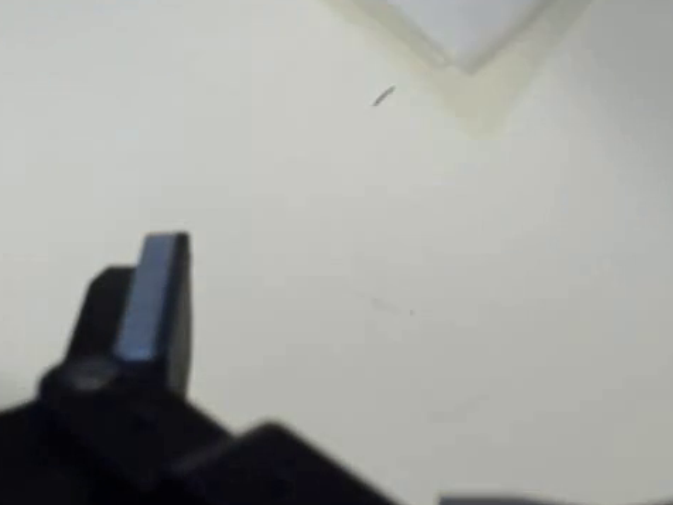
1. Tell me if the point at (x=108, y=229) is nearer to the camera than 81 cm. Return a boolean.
true
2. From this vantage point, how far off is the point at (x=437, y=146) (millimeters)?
It's about 468 mm away.
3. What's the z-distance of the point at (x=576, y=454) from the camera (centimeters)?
About 51.5 cm from the camera.
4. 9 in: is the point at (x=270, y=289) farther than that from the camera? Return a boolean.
true
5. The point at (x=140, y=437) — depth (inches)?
Roughly 4.2 in.
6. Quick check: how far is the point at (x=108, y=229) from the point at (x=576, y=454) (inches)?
Around 9.8 in, point to point.
